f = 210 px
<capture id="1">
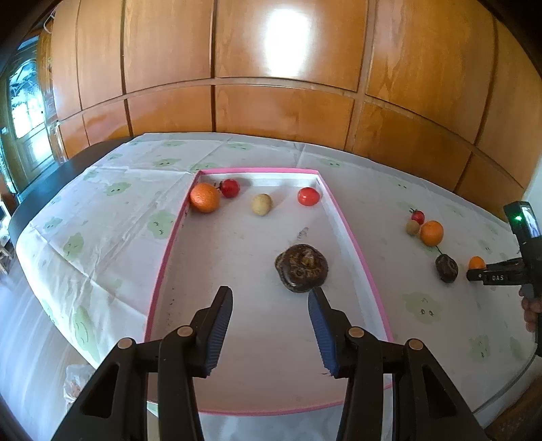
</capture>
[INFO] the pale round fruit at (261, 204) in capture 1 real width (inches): 1.0
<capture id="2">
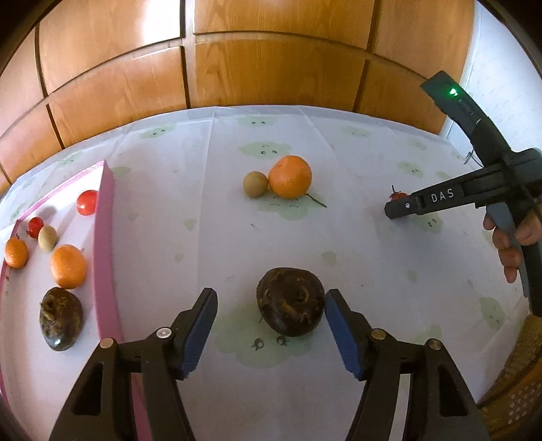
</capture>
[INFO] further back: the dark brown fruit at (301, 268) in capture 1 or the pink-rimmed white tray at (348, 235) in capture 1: pink-rimmed white tray
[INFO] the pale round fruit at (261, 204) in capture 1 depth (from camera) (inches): 9.9
